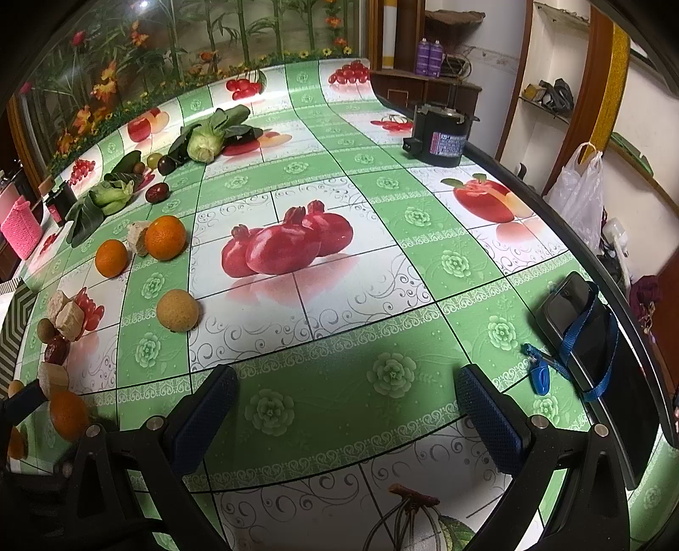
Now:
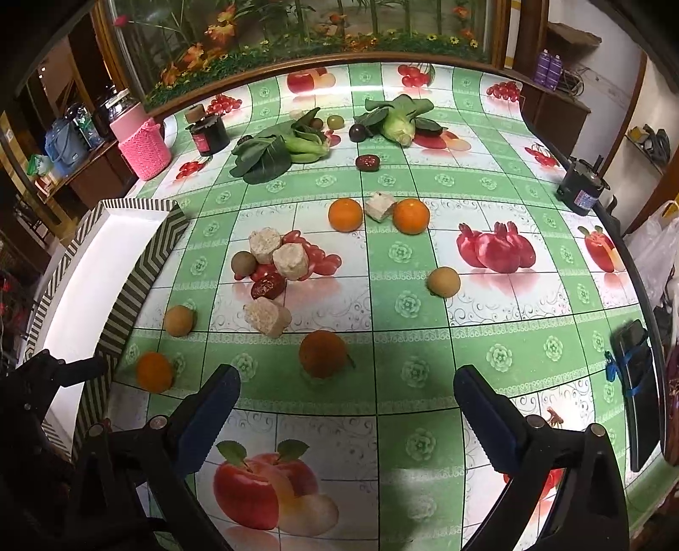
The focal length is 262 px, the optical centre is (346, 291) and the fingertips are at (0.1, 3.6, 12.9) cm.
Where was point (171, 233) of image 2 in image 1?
[21, 309]
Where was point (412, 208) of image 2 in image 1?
[154, 229]
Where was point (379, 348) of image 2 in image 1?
[120, 408]
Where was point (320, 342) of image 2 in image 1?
[55, 407]
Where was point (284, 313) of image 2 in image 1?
[61, 377]
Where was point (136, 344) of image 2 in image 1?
out of view
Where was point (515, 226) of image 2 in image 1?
[322, 204]
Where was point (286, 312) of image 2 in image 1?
[65, 375]
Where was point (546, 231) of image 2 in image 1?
[379, 196]
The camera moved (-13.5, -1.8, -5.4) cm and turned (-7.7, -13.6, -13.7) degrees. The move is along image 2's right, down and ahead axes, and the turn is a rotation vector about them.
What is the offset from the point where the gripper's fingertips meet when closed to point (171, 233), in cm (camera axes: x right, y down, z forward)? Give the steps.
Match in image 1: (21, 309)
Lens distortion: too large to triangulate
Estimated depth ≈ 23.7 cm
Right of the camera ≈ -19.3 cm
Down from the camera ≈ -6.5 cm
Offset = (right, down, depth) - fingertips = (-19.3, -6.5, 23.7) - (0.1, 3.6, 12.9) = (-19.4, -10.1, 10.8) cm
Between the fingers? no
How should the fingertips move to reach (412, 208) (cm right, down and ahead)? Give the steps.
Match in image 1: (154, 229)
Lens distortion: too large to triangulate
Estimated depth ≈ 20.9 cm
Right of the camera ≈ 5.6 cm
Down from the camera ≈ -7.1 cm
Offset = (right, down, depth) - fingertips = (5.6, -7.1, 20.9) - (0.1, 3.6, 12.9) = (5.5, -10.7, 8.0) cm
Between the fingers? no
